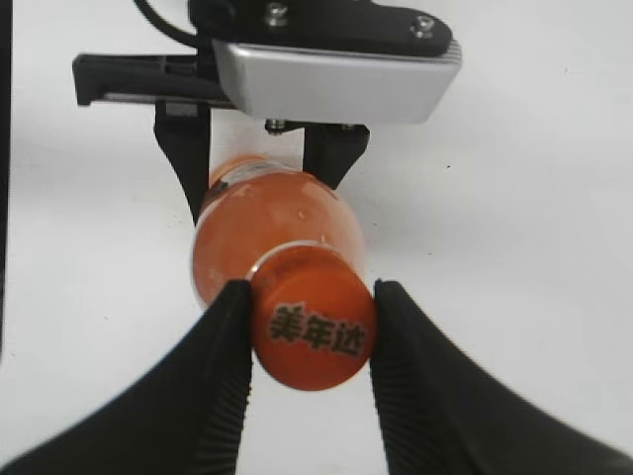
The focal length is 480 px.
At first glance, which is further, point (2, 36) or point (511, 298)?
point (511, 298)

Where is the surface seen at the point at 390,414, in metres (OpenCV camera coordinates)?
(0.014, 0.040, 0.099)

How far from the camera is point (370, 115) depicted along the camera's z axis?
0.15m

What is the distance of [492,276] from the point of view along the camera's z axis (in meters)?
0.39

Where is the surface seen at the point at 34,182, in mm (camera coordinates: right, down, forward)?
(-178, -23, 307)

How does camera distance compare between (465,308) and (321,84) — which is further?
(465,308)

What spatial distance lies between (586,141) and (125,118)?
343mm

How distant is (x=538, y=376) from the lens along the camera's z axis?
16.12 inches

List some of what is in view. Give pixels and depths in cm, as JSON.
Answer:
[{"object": "orange cap", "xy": [314, 330], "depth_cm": 10.4}]

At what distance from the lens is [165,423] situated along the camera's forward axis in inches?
2.61

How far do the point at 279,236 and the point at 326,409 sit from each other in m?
0.28

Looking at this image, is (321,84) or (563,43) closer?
(321,84)

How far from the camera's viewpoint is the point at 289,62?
0.13 metres

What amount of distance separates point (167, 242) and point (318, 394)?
0.16 m

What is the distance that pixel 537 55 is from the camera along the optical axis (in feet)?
1.21

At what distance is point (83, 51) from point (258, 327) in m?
0.27

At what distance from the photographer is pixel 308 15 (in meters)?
0.14

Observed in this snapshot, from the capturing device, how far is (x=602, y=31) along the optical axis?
376 millimetres
